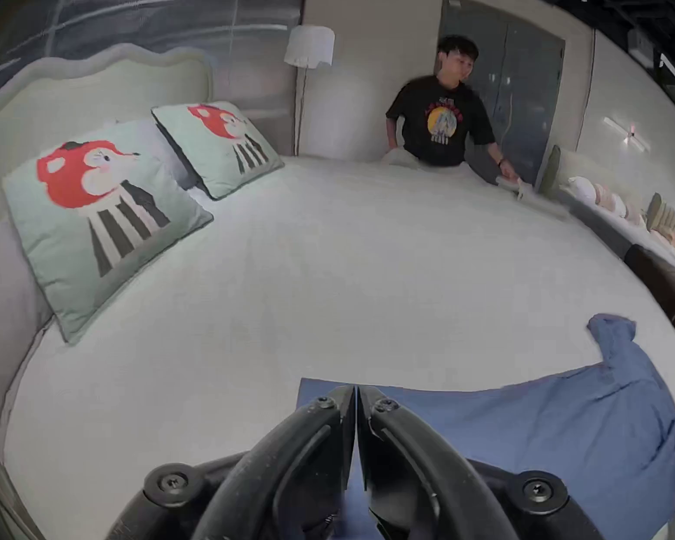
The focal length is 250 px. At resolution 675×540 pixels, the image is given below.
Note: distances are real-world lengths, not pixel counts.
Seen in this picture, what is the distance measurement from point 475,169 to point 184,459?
1.547 m

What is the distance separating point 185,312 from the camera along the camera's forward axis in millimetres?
312

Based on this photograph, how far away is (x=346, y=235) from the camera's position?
0.490 meters

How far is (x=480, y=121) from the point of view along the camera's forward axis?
1.020m

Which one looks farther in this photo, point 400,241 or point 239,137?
point 239,137

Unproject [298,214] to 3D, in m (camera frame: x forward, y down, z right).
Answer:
(0.571, -0.130, -0.092)

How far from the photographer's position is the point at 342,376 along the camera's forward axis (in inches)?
9.69

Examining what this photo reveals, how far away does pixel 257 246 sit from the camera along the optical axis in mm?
453

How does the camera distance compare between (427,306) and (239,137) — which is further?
(239,137)

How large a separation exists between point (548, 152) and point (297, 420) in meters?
3.326

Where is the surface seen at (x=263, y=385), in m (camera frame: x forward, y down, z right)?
(0.235, 0.120, -0.081)

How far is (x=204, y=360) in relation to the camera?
0.832ft

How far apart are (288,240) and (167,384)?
32.7 centimetres

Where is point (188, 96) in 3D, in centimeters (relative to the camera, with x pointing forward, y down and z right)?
(86.7, -83.5, -73.3)

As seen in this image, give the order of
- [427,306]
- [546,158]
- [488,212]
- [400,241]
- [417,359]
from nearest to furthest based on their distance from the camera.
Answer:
[417,359], [427,306], [400,241], [488,212], [546,158]

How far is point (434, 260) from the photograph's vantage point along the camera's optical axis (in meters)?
0.431

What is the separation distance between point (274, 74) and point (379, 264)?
2.195 metres

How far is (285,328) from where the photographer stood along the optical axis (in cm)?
29.8

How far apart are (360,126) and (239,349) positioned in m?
2.568

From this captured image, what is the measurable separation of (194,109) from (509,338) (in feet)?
3.346

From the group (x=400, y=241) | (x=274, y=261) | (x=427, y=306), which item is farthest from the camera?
(x=400, y=241)

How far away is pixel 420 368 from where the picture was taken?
0.252 meters
